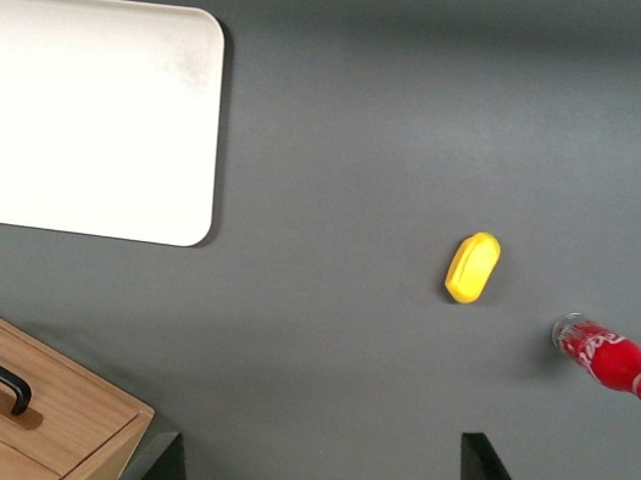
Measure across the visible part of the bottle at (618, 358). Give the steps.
True span ~ 5.2 cm
Opposite edges: (605, 386), (629, 338)
Span in pixels = sqrt((629 - 605)**2 + (386 - 338)**2) = 54 px
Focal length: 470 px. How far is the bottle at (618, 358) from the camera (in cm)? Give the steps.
Distance from the camera = focal length * true span / span in pixels = 470 * 5.2 / 54 = 45.3 cm
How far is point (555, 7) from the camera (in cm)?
50.5
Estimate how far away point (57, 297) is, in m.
0.58
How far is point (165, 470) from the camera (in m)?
0.13
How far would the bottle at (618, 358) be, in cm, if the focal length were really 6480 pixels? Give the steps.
Distance from the camera = focal length * true span / span in pixels = 6480 * 5.2 / 54 = 624.0 cm
